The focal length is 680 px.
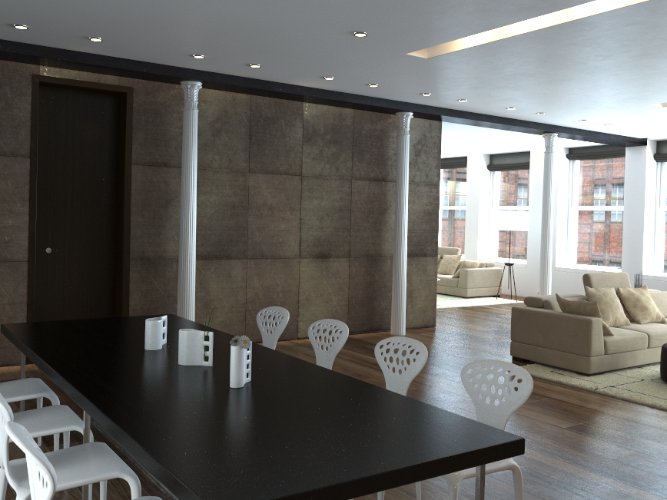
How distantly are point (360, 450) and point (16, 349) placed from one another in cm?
532

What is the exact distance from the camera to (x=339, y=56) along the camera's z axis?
6257mm

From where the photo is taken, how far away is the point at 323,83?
7528mm

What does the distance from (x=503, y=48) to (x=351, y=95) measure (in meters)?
2.62

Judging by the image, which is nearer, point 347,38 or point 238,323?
point 347,38

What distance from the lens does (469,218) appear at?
15.1 m

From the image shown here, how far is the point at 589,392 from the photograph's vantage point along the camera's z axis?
6.13 metres

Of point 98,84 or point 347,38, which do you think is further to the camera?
point 98,84

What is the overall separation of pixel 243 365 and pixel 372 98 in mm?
5796

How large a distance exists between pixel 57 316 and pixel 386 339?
4367 mm

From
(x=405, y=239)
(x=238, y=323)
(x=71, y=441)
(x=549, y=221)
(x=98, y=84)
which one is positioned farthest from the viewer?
(x=549, y=221)

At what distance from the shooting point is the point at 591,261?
1297 centimetres

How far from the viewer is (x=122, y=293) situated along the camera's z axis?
7.13 meters

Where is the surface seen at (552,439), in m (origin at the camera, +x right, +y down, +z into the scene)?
(1.52, 1.32, 4.78)

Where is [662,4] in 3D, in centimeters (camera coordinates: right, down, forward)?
(221, -165, 455)

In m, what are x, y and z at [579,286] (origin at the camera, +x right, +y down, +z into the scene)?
(4.60, 0.69, 12.81)

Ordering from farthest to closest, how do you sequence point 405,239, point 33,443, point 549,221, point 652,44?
point 549,221, point 405,239, point 652,44, point 33,443

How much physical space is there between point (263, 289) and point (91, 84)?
295 centimetres

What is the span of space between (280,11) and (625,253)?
9.17 m

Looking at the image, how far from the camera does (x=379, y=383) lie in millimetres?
6259

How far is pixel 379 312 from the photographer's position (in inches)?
358

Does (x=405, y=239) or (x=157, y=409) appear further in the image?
(x=405, y=239)

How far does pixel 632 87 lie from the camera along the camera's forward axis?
735 centimetres
